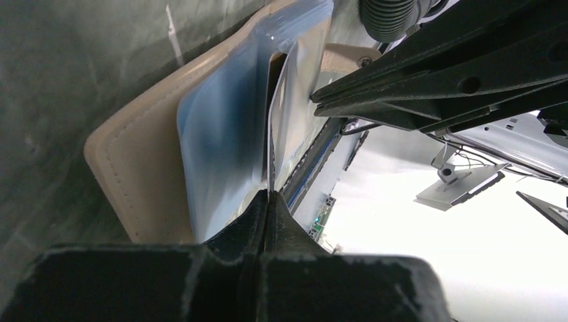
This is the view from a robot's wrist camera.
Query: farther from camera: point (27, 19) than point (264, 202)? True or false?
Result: false
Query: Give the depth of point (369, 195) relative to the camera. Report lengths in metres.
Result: I'd say 1.365 metres.
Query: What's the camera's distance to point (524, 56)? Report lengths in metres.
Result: Maybe 0.125 metres.
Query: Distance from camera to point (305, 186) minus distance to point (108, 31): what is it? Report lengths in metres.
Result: 0.329 metres behind.
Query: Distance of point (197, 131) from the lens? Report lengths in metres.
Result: 0.099 metres from the camera.
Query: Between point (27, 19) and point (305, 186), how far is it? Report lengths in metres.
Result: Somewhere around 0.358 metres.
